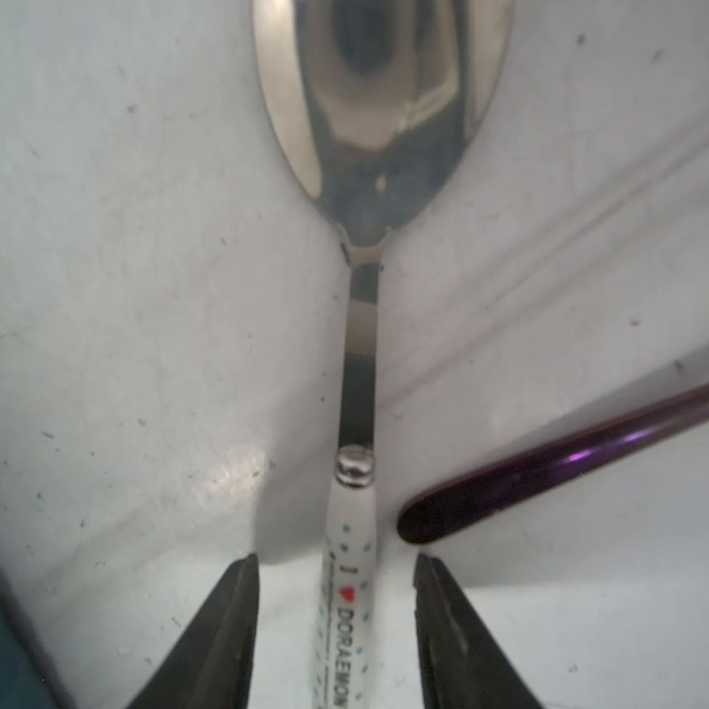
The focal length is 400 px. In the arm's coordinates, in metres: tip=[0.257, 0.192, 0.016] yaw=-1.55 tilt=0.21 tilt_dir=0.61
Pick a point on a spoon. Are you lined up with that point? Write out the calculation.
Spoon: at (364, 149)
Spot straight below the gripper: (337, 581)
Gap right in the image ≈ 0.005 m
Gap up in the image ≈ 0.088 m
Image right, in the arm's axes = (cos(yaw), sin(yaw)) = (cos(-1.55), sin(-1.55)) = (0.021, -1.000)
Image up, in the arm's axes = (-sin(yaw), cos(yaw)) = (1.000, 0.021)
Move = gap right × image right + gap up × image up = 0.005 × (0.021, -1.000) + 0.088 × (1.000, 0.021) = (0.088, -0.003) m
New position = tip + move = (0.257, 0.192) + (0.088, -0.003) = (0.345, 0.189) m
Length of the move = √(0.088² + (-0.003)²) = 0.088 m
Lined up (within 0.02 m)? 0.088 ≥ 0.02, so no
